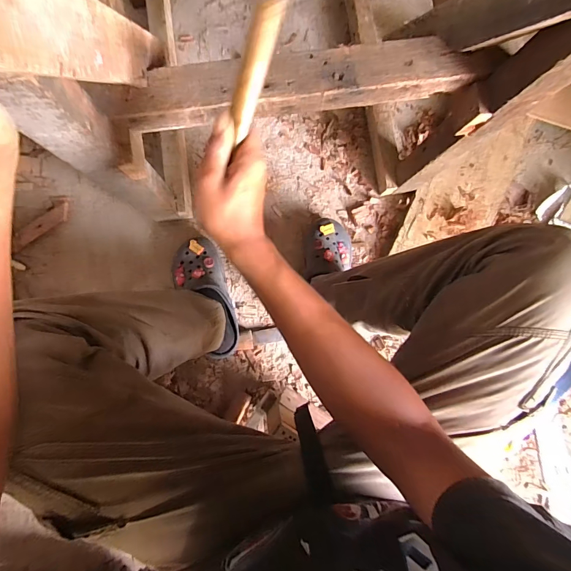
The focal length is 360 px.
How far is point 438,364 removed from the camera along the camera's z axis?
0.408m

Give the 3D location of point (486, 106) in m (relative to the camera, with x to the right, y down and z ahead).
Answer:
(0.257, -0.228, 0.460)

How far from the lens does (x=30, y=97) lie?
11.50 inches

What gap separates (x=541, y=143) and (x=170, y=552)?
3.496ft

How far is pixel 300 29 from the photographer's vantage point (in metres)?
0.818

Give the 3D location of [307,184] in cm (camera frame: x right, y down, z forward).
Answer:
(4.9, -22.8, 81.3)

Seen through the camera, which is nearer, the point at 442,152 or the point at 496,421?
the point at 496,421

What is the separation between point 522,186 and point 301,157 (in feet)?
1.677

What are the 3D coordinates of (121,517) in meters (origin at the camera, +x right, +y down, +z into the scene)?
(-0.152, 0.215, 0.335)

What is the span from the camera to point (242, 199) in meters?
0.350

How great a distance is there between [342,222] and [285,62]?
417 mm

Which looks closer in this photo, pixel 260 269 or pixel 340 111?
pixel 260 269

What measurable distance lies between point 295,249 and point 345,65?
1.317 feet

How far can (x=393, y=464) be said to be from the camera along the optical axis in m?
0.327

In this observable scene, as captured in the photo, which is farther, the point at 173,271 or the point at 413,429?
the point at 173,271

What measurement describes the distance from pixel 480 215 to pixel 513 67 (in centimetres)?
42.6

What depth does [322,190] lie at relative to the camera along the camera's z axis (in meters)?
0.814

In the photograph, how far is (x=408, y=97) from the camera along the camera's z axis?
0.482m

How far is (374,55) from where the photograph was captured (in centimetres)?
44.7

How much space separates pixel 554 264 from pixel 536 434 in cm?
68.9

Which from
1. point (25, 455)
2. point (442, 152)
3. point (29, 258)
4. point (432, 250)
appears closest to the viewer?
point (25, 455)

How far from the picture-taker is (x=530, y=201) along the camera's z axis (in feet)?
2.769

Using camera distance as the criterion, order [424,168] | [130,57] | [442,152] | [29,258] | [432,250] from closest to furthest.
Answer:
[130,57]
[432,250]
[442,152]
[424,168]
[29,258]
